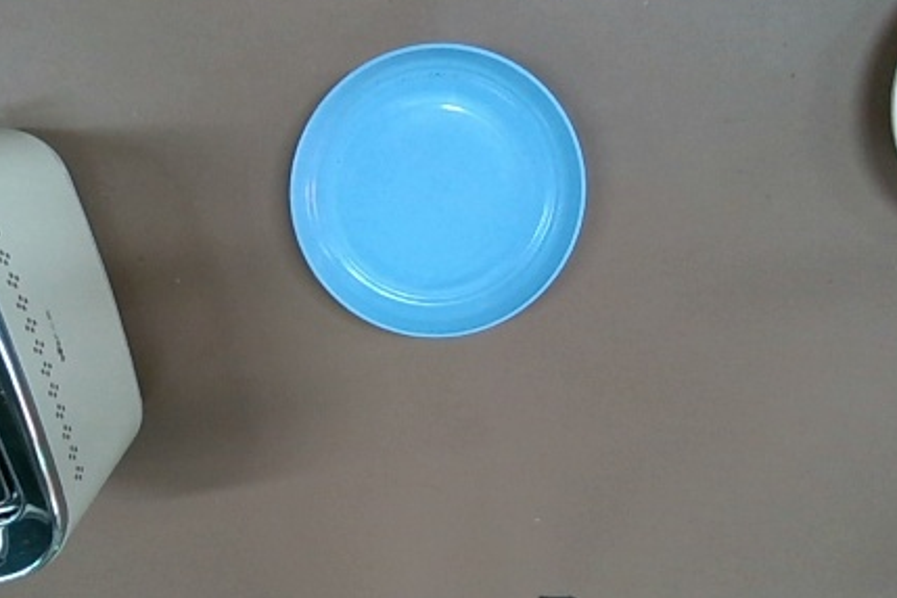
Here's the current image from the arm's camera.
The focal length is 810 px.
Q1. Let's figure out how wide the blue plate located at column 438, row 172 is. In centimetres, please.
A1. 19.8 cm

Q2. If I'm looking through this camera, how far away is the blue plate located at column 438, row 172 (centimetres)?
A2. 55.7 cm

